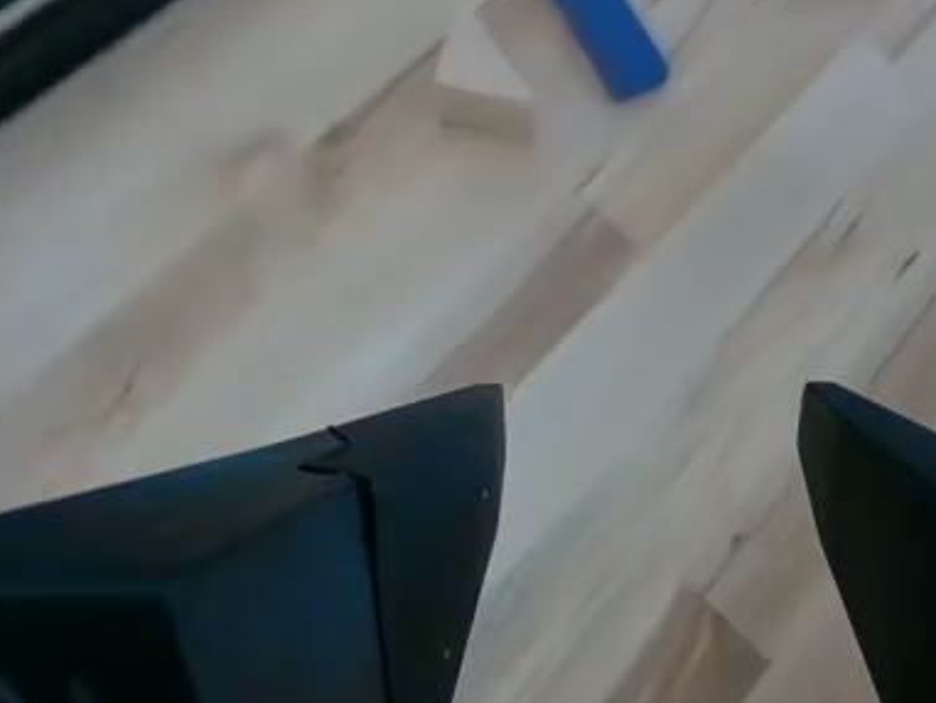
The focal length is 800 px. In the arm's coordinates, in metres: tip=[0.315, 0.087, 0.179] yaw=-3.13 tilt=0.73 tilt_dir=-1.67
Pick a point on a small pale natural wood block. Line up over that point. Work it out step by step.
Small pale natural wood block: pixel (482, 89)
Spot straight below the gripper: (559, 531)
Gap right in the image ≈ -0.034 m
Gap up in the image ≈ 0.161 m
Image right, in the arm's axes = (cos(yaw), sin(yaw)) = (cos(-3.13), sin(-3.13)) = (-1.000, -0.012)
Image up, in the arm's axes = (-sin(yaw), cos(yaw)) = (0.012, -1.000)
Move = gap right · image right + gap up · image up = -0.034 · (-1.000, -0.012) + 0.161 · (0.012, -1.000) = (0.036, -0.161) m
Target = tip + move = (0.315, 0.087) + (0.036, -0.161) = (0.351, -0.074) m
Distance to move = √(0.036² + (-0.161)²) = 0.165 m
Lined up before the move (within 0.02 m)? 0.165 ≥ 0.02, so no
